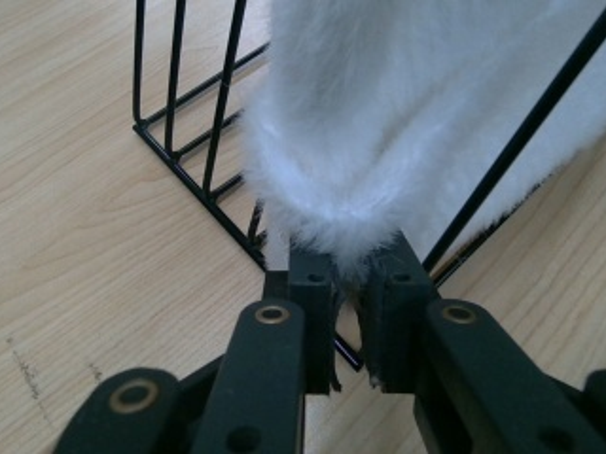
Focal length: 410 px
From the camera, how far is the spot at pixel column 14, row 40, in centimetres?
25.7

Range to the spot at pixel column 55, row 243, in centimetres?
18.3

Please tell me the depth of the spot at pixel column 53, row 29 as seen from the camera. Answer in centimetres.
26.0

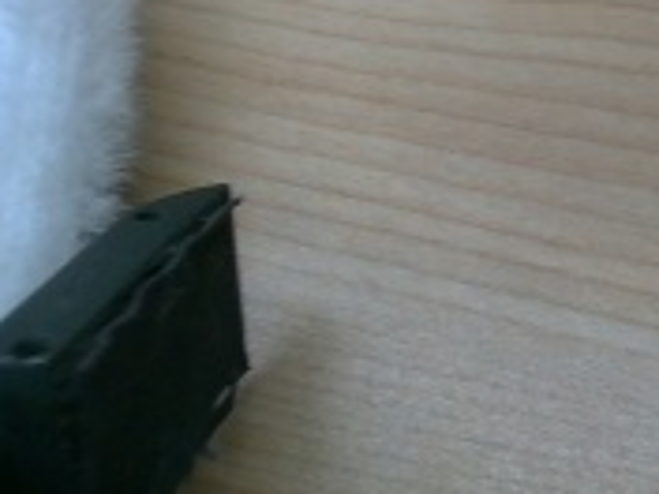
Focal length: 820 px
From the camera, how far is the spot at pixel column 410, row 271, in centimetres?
11.2

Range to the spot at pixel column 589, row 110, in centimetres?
11.5

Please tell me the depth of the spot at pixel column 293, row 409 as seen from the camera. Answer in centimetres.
10.8

